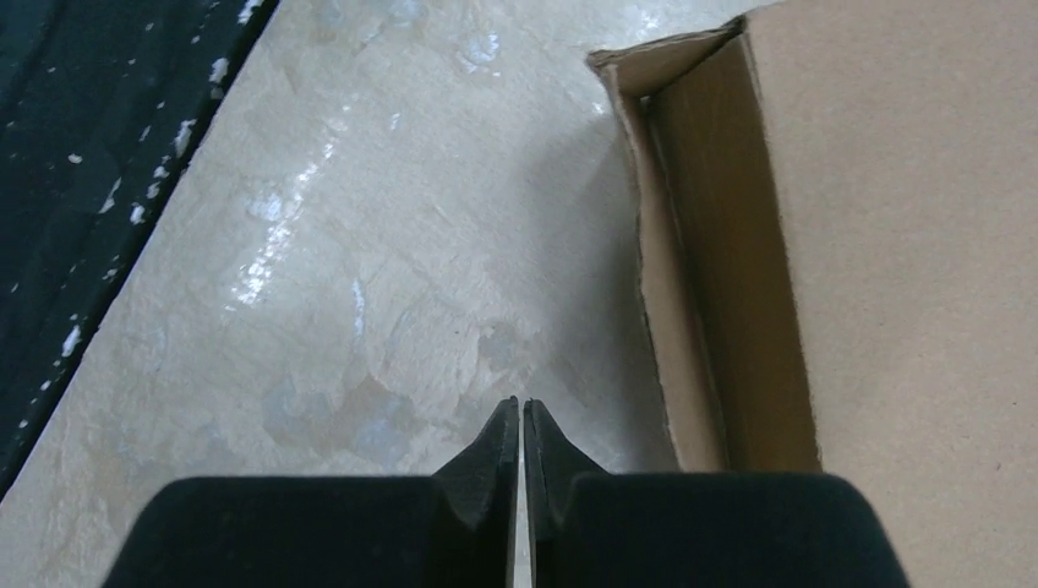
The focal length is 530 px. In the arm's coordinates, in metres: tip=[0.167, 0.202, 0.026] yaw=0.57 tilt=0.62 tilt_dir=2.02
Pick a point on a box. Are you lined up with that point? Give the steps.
Box: at (830, 121)
Going straight down, the gripper lands at: (517, 372)
Gap right in the picture: about 0.055 m
Gap up in the picture: about 0.068 m
Picture right, in the arm's axes = (cos(yaw), sin(yaw)) = (cos(0.57), sin(0.57)) = (0.842, 0.540)
Picture up, in the arm's axes = (-sin(yaw), cos(yaw)) = (-0.540, 0.842)
Move = gap right * picture right + gap up * picture up = 0.055 * (0.842, 0.540) + 0.068 * (-0.540, 0.842) = (0.010, 0.087) m
New position = tip + move = (0.167, 0.202) + (0.010, 0.087) = (0.177, 0.289) m
Distance to move = sqrt(0.010^2 + 0.087^2) = 0.088 m
Lined up (within 0.02 m)? 0.088 >= 0.02, so no
